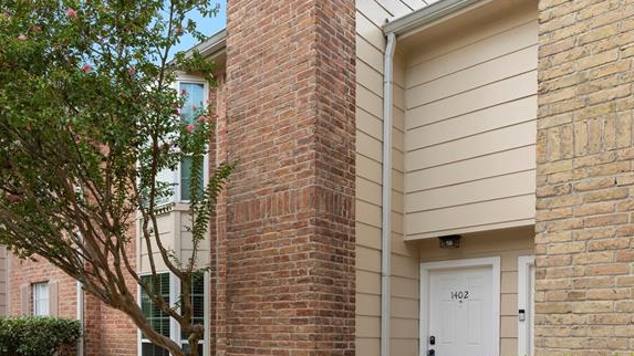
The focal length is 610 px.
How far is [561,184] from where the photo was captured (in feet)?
15.1

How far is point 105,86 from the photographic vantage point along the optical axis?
5.65m

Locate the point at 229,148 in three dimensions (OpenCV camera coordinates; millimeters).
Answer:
(-1097, -366, 7525)

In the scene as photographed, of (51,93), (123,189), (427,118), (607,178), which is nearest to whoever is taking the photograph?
(607,178)

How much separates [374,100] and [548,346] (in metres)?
3.98

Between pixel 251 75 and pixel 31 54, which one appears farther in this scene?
pixel 251 75

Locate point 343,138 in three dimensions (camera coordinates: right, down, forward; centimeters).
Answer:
(29, -45, 705)

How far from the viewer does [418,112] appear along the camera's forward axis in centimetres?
801

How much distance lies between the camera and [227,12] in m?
7.82

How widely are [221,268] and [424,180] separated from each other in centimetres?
279

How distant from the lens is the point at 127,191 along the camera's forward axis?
665cm

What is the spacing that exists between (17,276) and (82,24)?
9085mm

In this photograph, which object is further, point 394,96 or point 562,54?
point 394,96

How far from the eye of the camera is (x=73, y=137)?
5.74 meters

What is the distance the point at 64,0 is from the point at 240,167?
2.78m

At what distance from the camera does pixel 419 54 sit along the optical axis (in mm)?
8056

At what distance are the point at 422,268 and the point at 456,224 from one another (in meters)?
0.98

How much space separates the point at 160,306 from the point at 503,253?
13.4 feet

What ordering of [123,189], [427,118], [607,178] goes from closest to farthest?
[607,178] < [123,189] < [427,118]

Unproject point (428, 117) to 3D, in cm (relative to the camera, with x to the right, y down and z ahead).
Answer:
(141, -77, 789)

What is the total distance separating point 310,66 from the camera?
6.72 meters

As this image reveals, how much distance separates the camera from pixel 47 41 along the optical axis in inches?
215

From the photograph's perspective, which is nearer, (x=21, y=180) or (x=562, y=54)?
(x=562, y=54)
